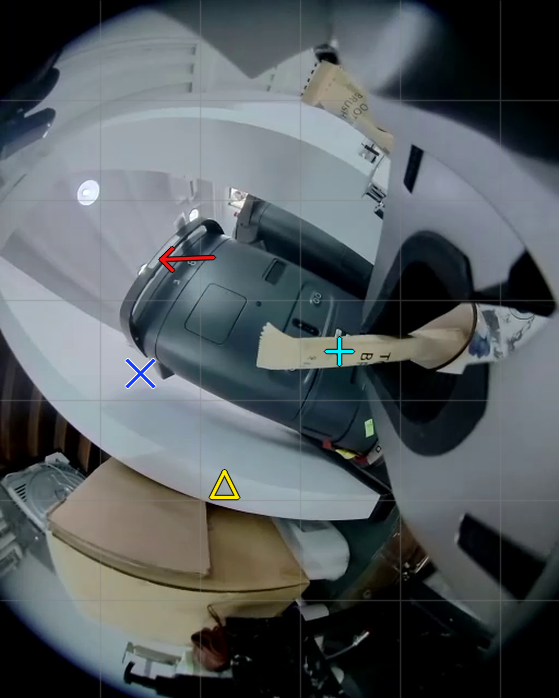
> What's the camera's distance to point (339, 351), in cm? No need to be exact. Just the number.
9
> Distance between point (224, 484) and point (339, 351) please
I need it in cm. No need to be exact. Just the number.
39
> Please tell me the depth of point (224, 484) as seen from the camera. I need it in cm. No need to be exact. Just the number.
29
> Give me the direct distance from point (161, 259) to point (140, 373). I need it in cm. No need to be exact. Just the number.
62
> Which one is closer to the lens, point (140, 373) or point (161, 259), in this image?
point (161, 259)
